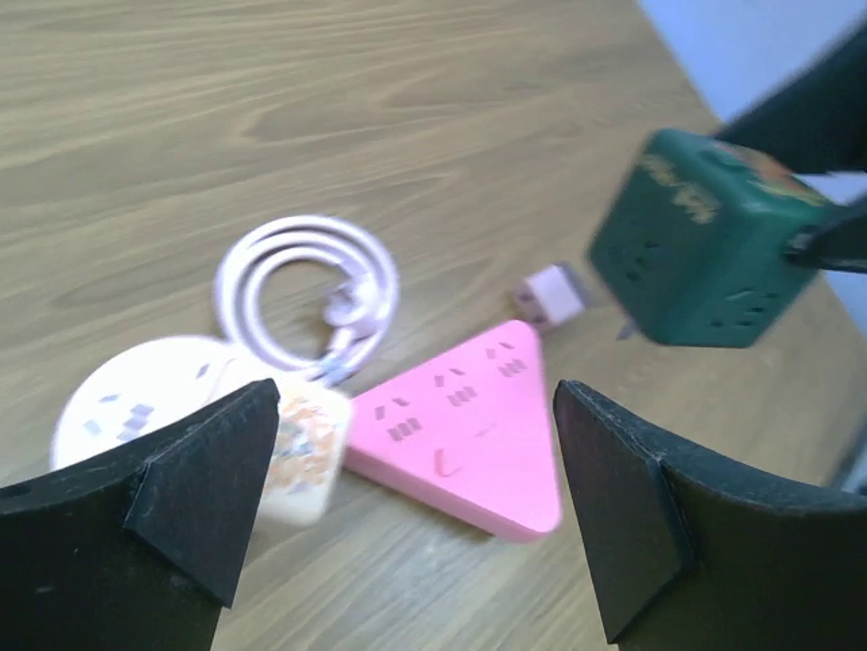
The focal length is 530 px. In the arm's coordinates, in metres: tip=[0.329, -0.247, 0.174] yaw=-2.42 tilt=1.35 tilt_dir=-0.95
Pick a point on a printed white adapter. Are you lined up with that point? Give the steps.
Printed white adapter: at (306, 441)
Going straight down, the gripper lands at: (343, 446)
Gap right in the picture ≈ -0.016 m
Gap up in the picture ≈ 0.000 m
Picture right, in the arm's axes = (cos(yaw), sin(yaw)) = (cos(-2.42), sin(-2.42)) = (-0.751, -0.661)
Picture up, in the arm's axes = (-sin(yaw), cos(yaw)) = (0.661, -0.751)
Move = gap right × picture right + gap up × picture up = -0.016 × (-0.751, -0.661) + 0.000 × (0.661, -0.751) = (0.012, 0.011) m
New position = tip + move = (0.329, -0.247) + (0.012, 0.011) = (0.341, -0.236) m
Length of the move = √(0.012² + 0.011²) = 0.016 m
Lined up (within 0.02 m)? 0.016 < 0.02, so yes
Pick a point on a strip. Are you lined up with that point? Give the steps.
Strip: at (309, 231)
Going straight down, the gripper lands at: (343, 446)
Gap right in the picture ≈ -0.012 m
Gap up in the picture ≈ 0.152 m
Picture right, in the arm's axes = (cos(yaw), sin(yaw)) = (cos(-2.42), sin(-2.42)) = (-0.751, -0.661)
Picture up, in the arm's axes = (-sin(yaw), cos(yaw)) = (0.661, -0.751)
Move = gap right × picture right + gap up × picture up = -0.012 × (-0.751, -0.661) + 0.152 × (0.661, -0.751) = (0.109, -0.106) m
New position = tip + move = (0.329, -0.247) + (0.109, -0.106) = (0.438, -0.353) m
Length of the move = √(0.109² + (-0.106)²) = 0.152 m
Lined up (within 0.02 m)? 0.152 ≥ 0.02, so no
